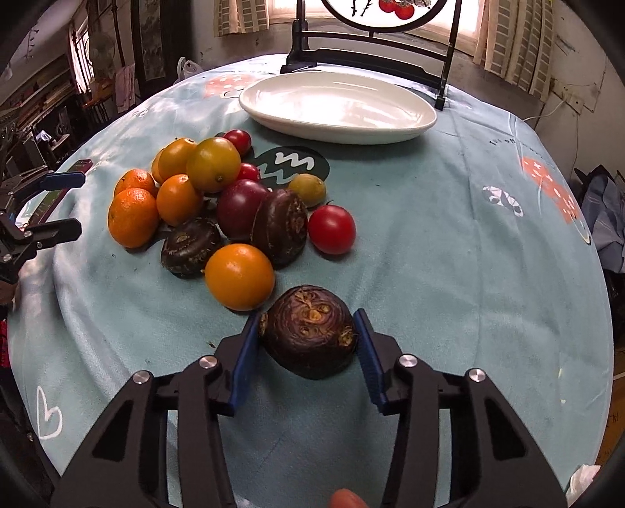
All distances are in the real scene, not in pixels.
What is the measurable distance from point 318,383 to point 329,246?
0.077 metres

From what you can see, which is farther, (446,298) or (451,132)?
(451,132)

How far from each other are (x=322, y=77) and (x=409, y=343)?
1.342ft

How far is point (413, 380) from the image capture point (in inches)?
2.55

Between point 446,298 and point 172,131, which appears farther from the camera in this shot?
point 172,131

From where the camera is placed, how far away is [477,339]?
113 millimetres

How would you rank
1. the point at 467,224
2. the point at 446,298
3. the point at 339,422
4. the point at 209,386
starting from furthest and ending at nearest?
the point at 467,224 > the point at 446,298 > the point at 339,422 > the point at 209,386

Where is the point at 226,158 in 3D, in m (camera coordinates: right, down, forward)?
(-0.052, -0.061, 0.137)

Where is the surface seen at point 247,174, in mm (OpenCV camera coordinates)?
(-48, -62, 173)

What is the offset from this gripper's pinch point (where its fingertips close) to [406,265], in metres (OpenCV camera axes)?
(0.062, -0.030, 0.017)

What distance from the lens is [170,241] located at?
13.7 centimetres

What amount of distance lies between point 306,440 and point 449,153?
29.9cm

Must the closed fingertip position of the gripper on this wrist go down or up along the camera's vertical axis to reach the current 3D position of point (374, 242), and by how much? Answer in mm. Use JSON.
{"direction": "up", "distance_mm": 45}

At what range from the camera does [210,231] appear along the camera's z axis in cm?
13.9

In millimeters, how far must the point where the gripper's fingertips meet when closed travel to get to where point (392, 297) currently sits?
49

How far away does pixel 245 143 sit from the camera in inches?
8.26

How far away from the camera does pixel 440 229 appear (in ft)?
0.543

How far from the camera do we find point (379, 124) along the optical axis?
254 millimetres

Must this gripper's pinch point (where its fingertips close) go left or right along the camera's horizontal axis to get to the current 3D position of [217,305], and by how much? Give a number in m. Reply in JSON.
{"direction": "left", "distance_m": 0.055}

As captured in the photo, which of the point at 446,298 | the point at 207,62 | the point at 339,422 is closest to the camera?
the point at 339,422

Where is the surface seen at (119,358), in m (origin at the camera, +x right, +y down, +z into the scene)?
(-0.119, 0.064, 0.105)

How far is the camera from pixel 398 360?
74 millimetres

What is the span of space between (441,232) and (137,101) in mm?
2236

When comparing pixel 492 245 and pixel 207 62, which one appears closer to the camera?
pixel 492 245

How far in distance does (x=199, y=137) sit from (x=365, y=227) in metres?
0.231

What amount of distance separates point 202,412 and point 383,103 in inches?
15.67

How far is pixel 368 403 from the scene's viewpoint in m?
0.099
